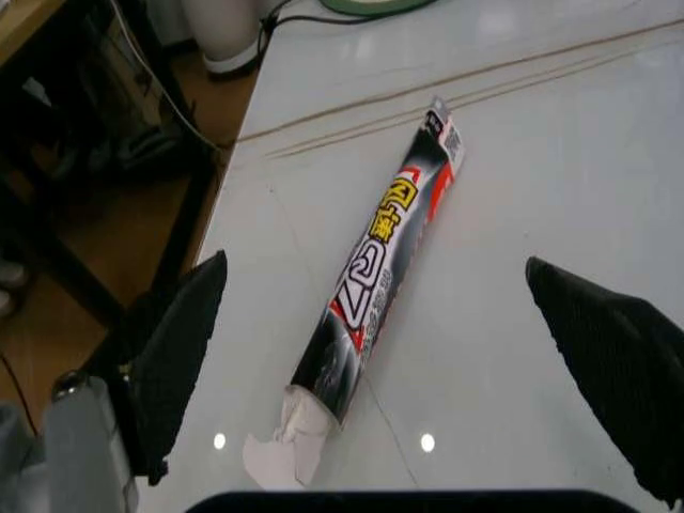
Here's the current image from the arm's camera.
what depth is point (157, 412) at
Around 3.1 inches.

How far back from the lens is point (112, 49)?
It's roughly 65.3 inches from the lens.

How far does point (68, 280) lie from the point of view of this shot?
It's 36.0 inches away.

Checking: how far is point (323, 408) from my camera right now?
I'd say 6.2 inches.

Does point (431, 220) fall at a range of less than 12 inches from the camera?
Yes.

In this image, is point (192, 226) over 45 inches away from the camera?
Yes.

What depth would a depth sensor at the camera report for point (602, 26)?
About 11.1 inches.

